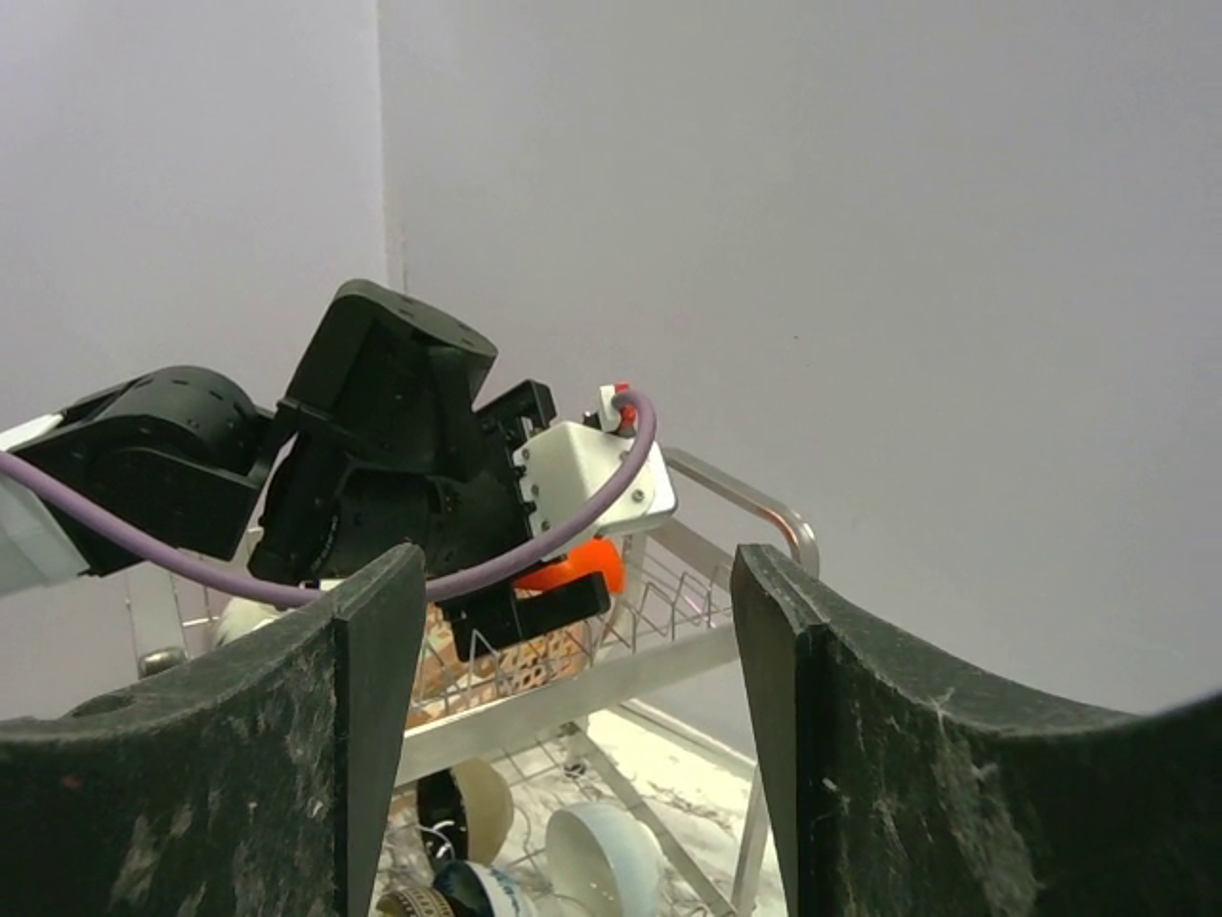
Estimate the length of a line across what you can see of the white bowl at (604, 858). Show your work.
True size ≈ 9.9 cm
Opposite edges: (547, 859), (663, 859)
Apparent size = 663 - 547 = 116 px
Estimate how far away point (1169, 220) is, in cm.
53.7
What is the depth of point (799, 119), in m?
0.661
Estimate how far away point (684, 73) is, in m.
0.707
